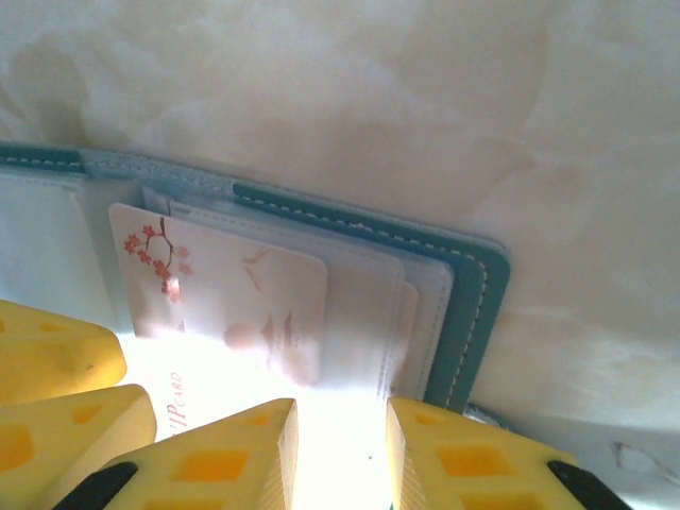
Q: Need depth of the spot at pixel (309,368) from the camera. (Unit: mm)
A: 97 millimetres
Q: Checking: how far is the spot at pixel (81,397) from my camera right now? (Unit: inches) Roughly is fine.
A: 3 inches
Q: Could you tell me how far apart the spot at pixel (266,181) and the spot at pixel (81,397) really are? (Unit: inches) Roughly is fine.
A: 2 inches
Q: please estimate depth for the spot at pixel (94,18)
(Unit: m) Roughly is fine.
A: 0.09 metres
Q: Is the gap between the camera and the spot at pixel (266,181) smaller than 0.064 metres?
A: no
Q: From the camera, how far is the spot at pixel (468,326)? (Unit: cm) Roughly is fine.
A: 8 centimetres
